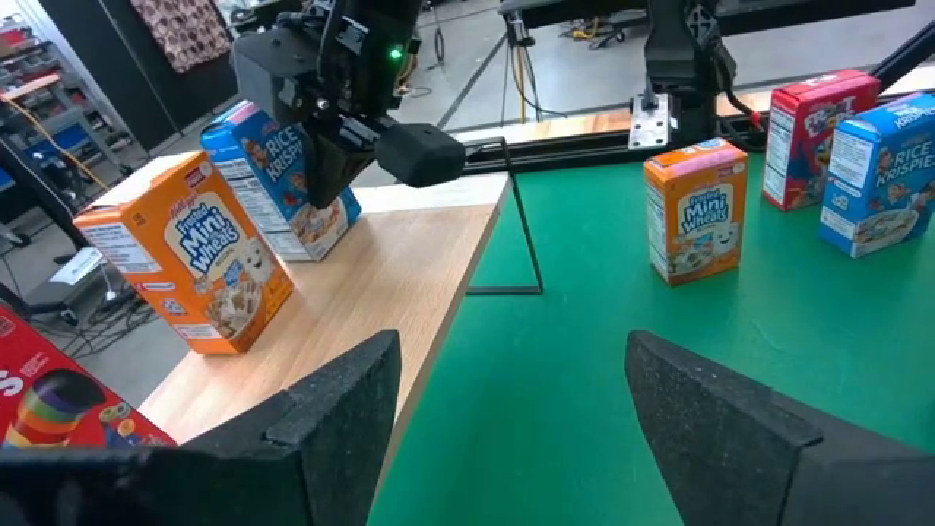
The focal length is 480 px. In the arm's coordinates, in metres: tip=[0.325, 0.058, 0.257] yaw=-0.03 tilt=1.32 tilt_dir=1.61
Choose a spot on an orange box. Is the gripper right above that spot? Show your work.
Orange box: pixel (167, 225)
Where the gripper would land: below the image
Error right in the image ≈ -0.200 m
Error up in the image ≈ 0.163 m
Image right, in the arm's axes = (cos(yaw), sin(yaw)) = (cos(-0.03), sin(-0.03)) = (1.000, -0.030)
Image up, in the arm's axes = (-sin(yaw), cos(yaw)) = (0.030, 1.000)
Move = error right × image right + error up × image up = -0.200 × (1.000, -0.030) + 0.163 × (0.030, 1.000) = (-0.195, 0.169) m
Target = tip + move = (0.325, 0.058) + (-0.195, 0.169) = (0.130, 0.227) m
Distance to move = √((-0.195)² + 0.169²) = 0.258 m
Lined up (within 0.02 m)? 0.258 ≥ 0.02, so no
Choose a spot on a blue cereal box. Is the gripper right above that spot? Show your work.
Blue cereal box: pixel (881, 184)
Where the gripper would land: below the image
Error right in the image ≈ 0.290 m
Error up in the image ≈ 0.273 m
Image right, in the arm's axes = (cos(yaw), sin(yaw)) = (cos(-0.03), sin(-0.03)) = (1.000, -0.030)
Image up, in the arm's axes = (-sin(yaw), cos(yaw)) = (0.030, 1.000)
Move = error right × image right + error up × image up = 0.290 × (1.000, -0.030) + 0.273 × (0.030, 1.000) = (0.298, 0.264) m
Target = tip + move = (0.325, 0.058) + (0.298, 0.264) = (0.623, 0.322) m
Distance to move = √(0.298² + 0.264²) = 0.398 m
Lined up (within 0.02 m)? 0.398 ≥ 0.02, so no
